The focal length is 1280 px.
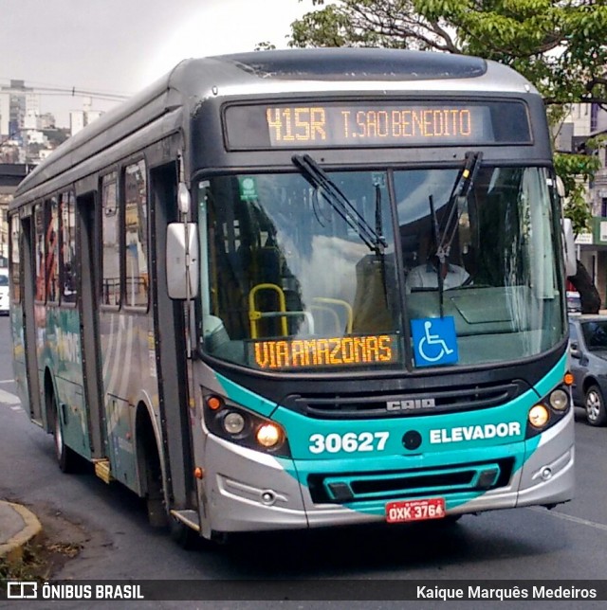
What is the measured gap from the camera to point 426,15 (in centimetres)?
1955

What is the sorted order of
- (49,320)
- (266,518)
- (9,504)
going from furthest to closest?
1. (49,320)
2. (9,504)
3. (266,518)

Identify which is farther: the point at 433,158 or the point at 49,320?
the point at 49,320

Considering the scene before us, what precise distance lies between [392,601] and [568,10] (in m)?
13.6

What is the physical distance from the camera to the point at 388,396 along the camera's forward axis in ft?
24.5

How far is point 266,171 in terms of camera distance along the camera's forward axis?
7574 mm

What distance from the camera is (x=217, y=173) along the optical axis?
7543mm

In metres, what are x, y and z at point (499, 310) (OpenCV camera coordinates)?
(1.20, 0.03, 7.83)

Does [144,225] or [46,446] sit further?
[46,446]

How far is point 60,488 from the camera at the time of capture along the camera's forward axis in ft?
41.0

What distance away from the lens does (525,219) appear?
8039 mm

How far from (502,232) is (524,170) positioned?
43 centimetres

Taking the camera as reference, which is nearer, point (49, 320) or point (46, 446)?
point (49, 320)

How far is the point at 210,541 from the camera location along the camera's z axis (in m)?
9.09

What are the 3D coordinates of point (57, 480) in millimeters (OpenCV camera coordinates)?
(-2493, 1782, 12992)

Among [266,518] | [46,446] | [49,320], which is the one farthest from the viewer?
[46,446]

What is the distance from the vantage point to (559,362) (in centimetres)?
795

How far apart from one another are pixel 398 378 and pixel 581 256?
51.1 meters

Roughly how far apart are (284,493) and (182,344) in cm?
128

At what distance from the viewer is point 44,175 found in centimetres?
1345

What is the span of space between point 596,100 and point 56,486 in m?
11.6

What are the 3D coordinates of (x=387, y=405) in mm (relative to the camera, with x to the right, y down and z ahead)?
(489, 588, 7469)

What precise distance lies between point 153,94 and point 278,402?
2.64 metres
